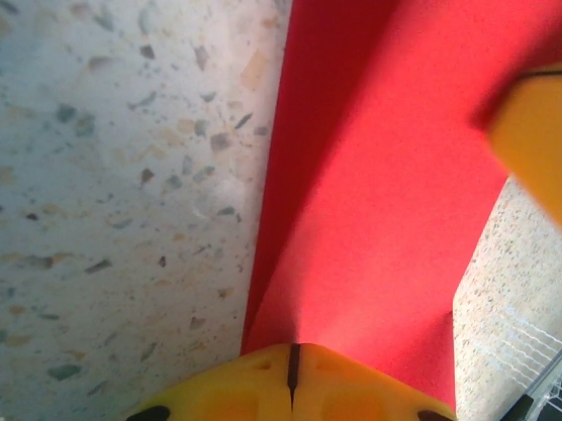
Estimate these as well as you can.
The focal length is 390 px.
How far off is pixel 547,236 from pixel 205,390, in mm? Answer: About 208 mm apart.
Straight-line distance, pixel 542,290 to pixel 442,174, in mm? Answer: It's about 215 mm.
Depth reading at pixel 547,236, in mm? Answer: That's 205 mm.
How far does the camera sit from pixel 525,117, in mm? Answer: Depth: 74 mm.
